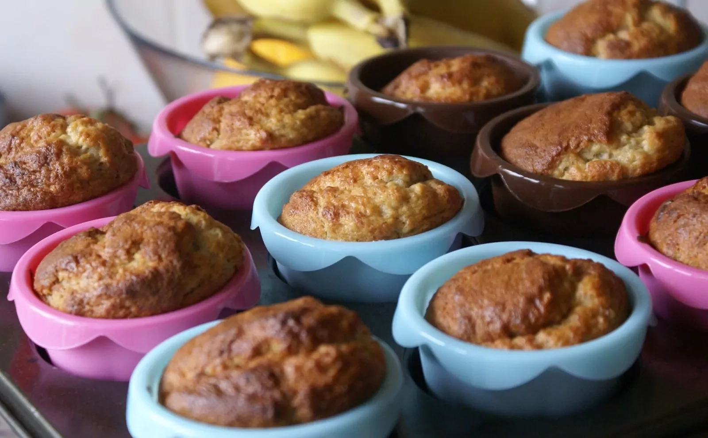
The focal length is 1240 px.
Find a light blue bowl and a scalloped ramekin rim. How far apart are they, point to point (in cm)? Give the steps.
Light blue bowl: pixel (517, 367), depth ≈ 36.8 cm
Scalloped ramekin rim: pixel (526, 356), depth ≈ 36.8 cm
Offset in the image plane ≈ 0.4 cm
Depth offset = 36.8 - 36.8 = 0.0 cm
Total distance = √(offset in the image plane² + depth offset²) = √(0.4² + 0.0²) = 0.4 cm
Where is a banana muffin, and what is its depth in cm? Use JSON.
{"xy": [276, 366], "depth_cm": 35.7}
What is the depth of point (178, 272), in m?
0.41
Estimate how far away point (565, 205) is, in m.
0.47
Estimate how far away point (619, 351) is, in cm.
37.4
